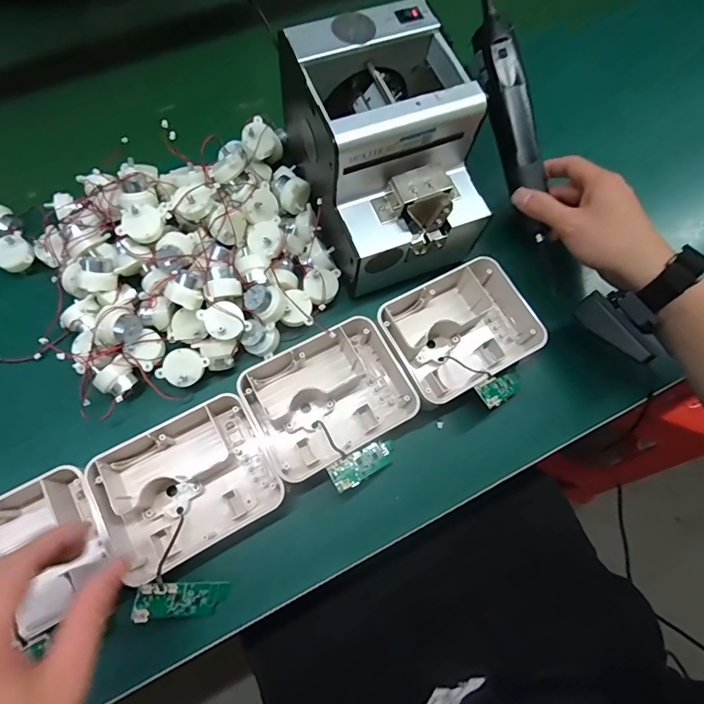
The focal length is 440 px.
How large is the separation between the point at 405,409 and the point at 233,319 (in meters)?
0.169

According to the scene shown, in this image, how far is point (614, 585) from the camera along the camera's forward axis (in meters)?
0.450

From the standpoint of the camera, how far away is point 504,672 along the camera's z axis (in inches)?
16.64

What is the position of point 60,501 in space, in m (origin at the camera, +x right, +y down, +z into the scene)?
(-0.222, 0.113, 0.331)

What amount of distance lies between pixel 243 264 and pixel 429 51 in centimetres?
23.7

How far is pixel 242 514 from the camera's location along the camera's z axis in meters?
0.360

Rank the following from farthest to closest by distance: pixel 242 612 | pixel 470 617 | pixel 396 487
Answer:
pixel 470 617, pixel 396 487, pixel 242 612

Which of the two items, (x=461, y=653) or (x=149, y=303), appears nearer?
(x=149, y=303)

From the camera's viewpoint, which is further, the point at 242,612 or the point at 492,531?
the point at 492,531

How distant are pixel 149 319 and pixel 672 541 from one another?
124.4 centimetres

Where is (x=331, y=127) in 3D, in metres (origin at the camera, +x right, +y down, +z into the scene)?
(-0.015, -0.159, 0.310)

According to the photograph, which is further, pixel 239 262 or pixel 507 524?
pixel 507 524

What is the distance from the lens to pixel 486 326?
0.431 m

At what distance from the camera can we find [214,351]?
0.379m

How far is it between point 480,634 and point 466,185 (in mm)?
423

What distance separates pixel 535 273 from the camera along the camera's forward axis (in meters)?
0.442

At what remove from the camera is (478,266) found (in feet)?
1.375

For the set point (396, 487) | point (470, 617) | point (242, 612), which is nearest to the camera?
point (242, 612)

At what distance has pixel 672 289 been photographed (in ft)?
1.158

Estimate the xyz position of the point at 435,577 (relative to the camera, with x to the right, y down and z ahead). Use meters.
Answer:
(0.084, 0.229, 0.461)

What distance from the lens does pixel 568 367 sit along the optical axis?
43.2 cm

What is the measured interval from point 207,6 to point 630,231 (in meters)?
0.750

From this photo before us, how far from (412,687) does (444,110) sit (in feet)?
1.648
